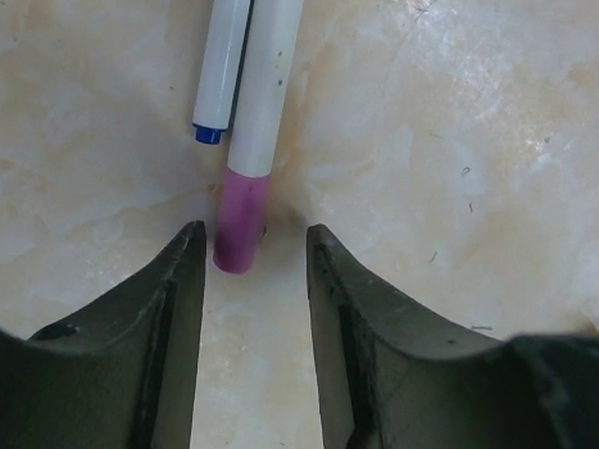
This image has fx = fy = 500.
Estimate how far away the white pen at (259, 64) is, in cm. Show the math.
Real size ≈ 1.2 cm
Endpoints: (244, 62), (288, 70)
Apparent size = √((288 - 244)² + (70 - 62)²) = 45 px
Depth = focal length · real size / apparent size = 500 · 1.2 / 45 = 13.3 cm
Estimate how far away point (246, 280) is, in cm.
15.9
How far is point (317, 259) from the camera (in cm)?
12.8
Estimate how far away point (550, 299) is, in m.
0.166
